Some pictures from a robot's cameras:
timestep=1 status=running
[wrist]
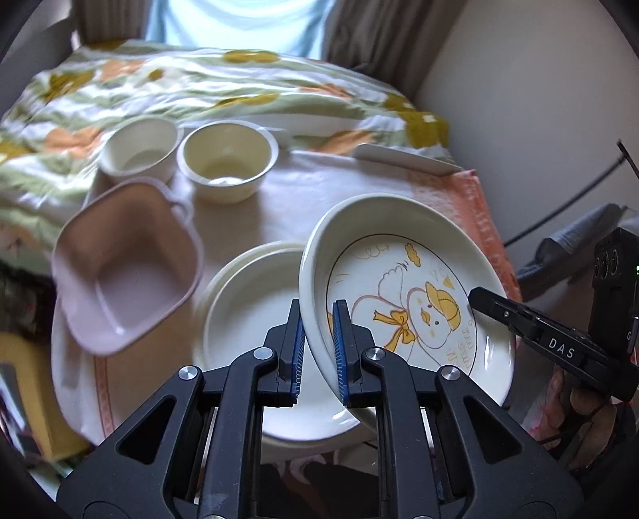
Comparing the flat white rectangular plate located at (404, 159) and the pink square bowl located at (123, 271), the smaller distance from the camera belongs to the pink square bowl.
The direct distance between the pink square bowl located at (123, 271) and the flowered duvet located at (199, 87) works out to 753 millimetres.
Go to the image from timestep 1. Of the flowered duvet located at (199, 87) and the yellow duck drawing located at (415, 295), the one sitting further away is the flowered duvet.
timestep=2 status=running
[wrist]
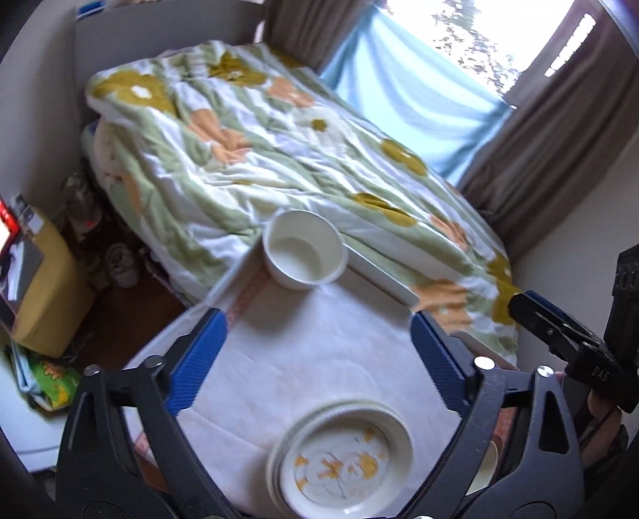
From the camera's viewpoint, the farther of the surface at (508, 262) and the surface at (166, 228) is the surface at (508, 262).
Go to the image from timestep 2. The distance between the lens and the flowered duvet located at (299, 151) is 789 millimetres.
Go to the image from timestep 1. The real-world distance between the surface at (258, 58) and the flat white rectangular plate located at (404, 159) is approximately 861 millimetres.
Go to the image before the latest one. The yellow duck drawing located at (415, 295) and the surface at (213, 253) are 202 millimetres apart.
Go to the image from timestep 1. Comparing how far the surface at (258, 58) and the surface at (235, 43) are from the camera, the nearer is the surface at (258, 58).
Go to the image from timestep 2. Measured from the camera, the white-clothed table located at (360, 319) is 341 millimetres away.
